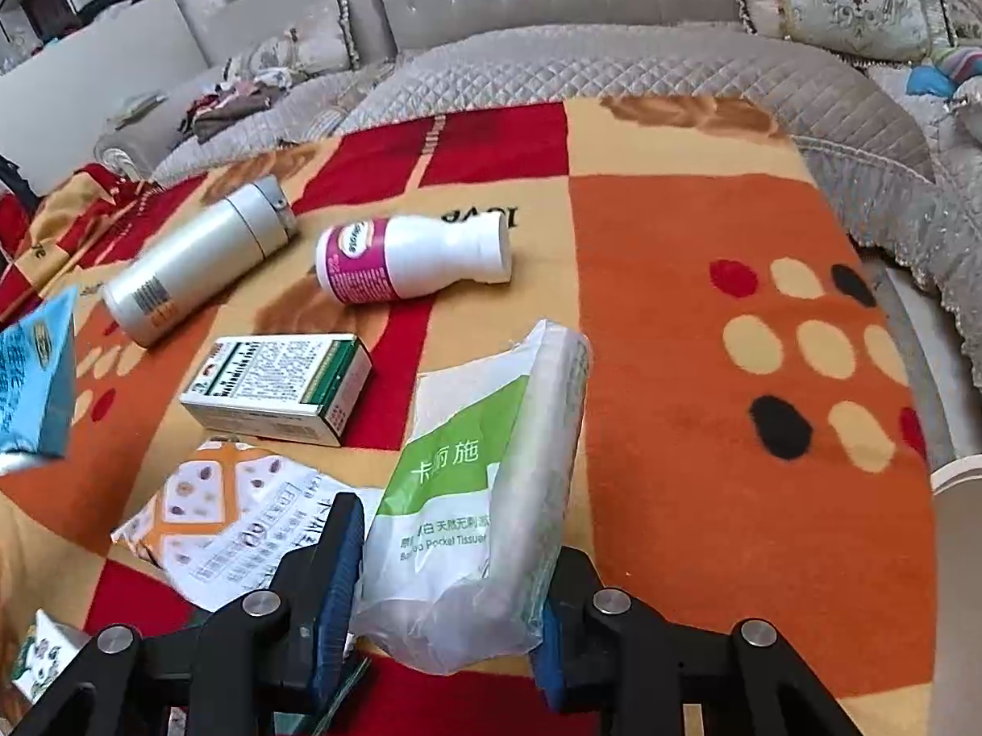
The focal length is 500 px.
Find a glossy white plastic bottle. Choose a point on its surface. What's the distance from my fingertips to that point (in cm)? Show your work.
Where the fingertips would meet: pixel (428, 520), depth ≈ 12.9 cm
Glossy white plastic bottle: pixel (413, 259), depth ≈ 26.6 cm
Ahead = object depth - fingertip depth = 26.6 - 12.9 = 13.7 cm
Right of the fingertips ≈ -0.7 cm
Down from the fingertips ≈ -10.4 cm
Straight-line distance = sqrt(ahead^2 + right^2 + down^2) = sqrt(13.7^2 + (-0.7)^2 + (-10.4)^2) = 17.2 cm
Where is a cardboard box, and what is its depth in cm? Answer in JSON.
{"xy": [280, 388], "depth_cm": 24.0}
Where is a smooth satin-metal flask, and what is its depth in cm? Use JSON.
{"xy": [195, 271], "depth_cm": 35.1}
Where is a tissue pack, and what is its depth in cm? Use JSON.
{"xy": [485, 488], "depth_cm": 9.2}
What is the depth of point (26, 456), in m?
0.182
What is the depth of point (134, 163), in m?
1.421
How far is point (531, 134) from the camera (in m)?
0.409
